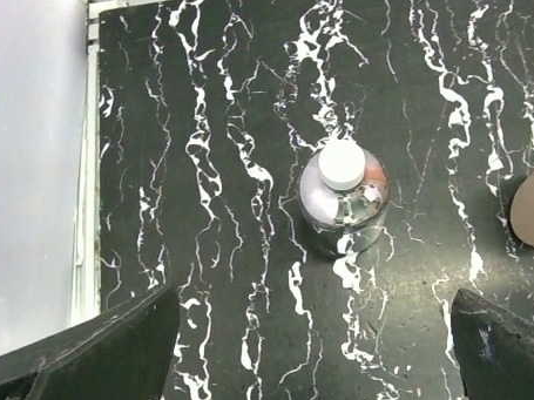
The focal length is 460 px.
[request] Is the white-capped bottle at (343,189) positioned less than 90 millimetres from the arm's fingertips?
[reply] no
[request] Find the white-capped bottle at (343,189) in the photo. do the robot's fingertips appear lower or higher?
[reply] lower
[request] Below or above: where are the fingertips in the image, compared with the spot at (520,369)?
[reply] above
